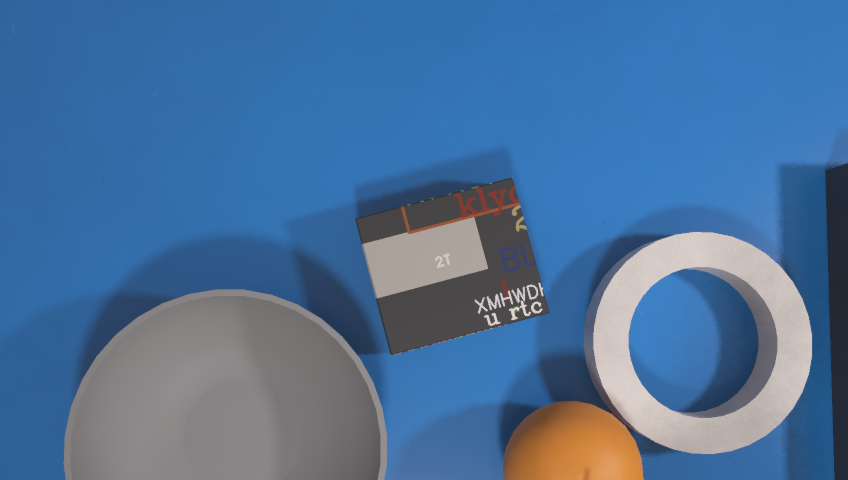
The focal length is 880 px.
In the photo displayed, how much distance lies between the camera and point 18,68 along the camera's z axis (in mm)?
473

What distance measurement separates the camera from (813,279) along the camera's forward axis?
18.68 inches

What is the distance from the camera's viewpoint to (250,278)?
1.532 feet

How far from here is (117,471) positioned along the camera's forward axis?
17.29 inches

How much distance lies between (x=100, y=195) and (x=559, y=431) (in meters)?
0.27

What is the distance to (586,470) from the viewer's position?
402 millimetres

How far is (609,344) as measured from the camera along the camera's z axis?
445 mm

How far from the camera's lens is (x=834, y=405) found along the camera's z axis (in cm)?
46.6

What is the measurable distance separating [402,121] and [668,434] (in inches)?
8.35

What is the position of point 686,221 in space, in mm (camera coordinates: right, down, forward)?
(141, -10, 475)

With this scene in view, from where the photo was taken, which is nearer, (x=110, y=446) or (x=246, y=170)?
(x=110, y=446)

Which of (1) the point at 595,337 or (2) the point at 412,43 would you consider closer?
(1) the point at 595,337

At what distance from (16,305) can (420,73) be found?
24.6 cm

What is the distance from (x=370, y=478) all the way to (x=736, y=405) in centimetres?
19.0

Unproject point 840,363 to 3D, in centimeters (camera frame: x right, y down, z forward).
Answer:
(21.7, 6.4, 46.0)

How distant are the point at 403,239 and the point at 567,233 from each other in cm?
9.3

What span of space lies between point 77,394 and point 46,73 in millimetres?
176

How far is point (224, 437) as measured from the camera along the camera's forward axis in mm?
456

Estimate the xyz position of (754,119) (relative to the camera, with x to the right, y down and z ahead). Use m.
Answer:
(0.180, -0.066, 0.481)

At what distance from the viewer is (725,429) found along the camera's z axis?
0.44 meters
